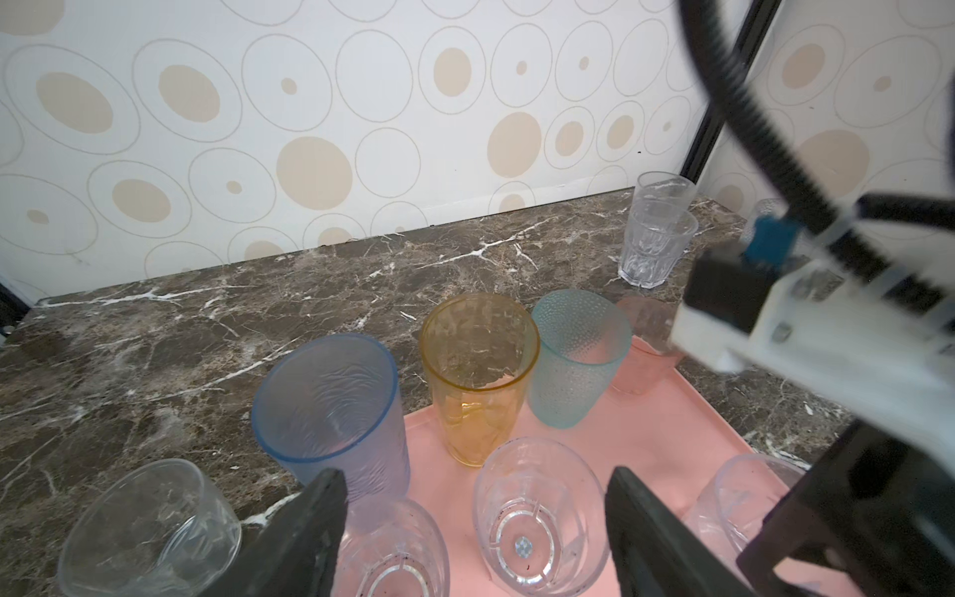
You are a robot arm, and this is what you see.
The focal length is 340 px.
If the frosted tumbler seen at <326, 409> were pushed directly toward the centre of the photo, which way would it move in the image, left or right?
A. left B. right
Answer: B
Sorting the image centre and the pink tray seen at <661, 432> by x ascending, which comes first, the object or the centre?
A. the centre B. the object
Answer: A
